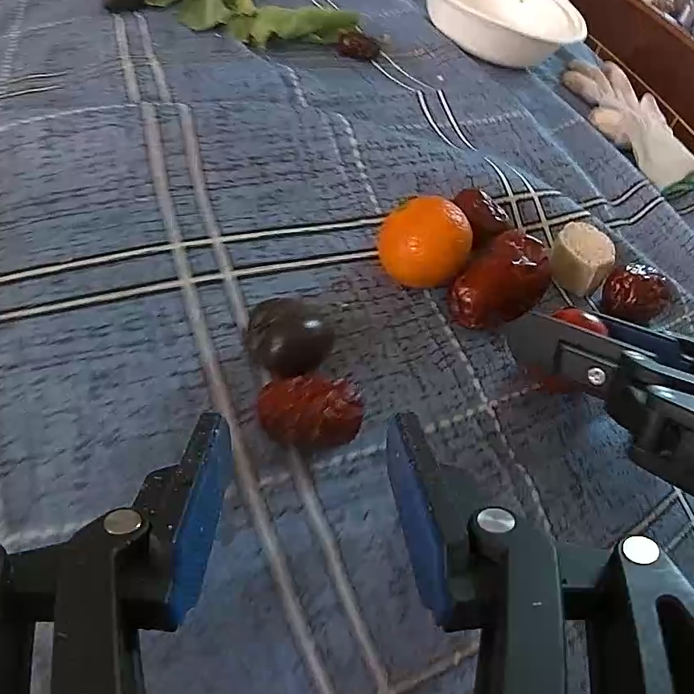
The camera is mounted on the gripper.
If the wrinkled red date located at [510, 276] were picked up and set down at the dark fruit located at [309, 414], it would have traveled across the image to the left.
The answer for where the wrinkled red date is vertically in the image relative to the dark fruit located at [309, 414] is up.
